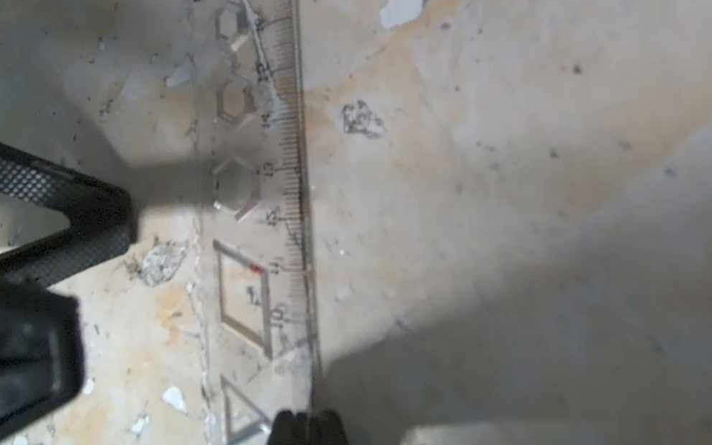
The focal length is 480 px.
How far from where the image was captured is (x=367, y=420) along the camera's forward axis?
0.330ft

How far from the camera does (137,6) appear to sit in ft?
0.389

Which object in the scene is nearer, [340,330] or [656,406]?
[656,406]

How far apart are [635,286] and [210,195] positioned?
0.084m

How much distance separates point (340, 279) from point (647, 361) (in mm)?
51

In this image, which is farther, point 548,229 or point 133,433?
point 133,433

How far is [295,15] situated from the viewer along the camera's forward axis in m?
0.100

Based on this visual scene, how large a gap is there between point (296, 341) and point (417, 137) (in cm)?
4.8

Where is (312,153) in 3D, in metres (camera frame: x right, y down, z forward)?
(-0.009, -0.014, 0.101)

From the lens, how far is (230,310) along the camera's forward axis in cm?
11.2

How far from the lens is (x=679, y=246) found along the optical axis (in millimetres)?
78

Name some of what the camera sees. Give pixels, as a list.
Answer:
- clear straight ruler [257, 78]

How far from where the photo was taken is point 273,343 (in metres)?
0.108

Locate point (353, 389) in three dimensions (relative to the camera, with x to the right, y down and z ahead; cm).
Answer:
(-0.1, 3.1, 10.1)

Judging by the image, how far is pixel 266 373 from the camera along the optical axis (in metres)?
0.109

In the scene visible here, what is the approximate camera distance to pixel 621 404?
83mm

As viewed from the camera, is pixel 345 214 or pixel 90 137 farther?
pixel 90 137
